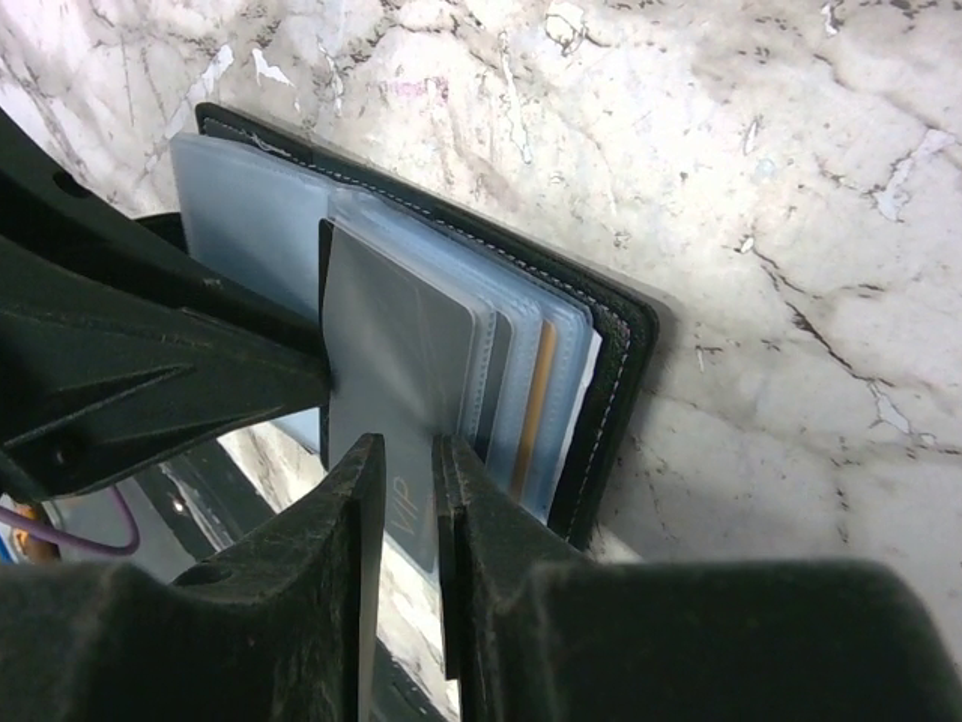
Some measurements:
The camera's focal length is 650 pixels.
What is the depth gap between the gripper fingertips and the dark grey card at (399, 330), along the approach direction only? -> Looks like 0.021 m.
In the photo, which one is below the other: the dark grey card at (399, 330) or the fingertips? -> In the photo, the fingertips are below the dark grey card at (399, 330).
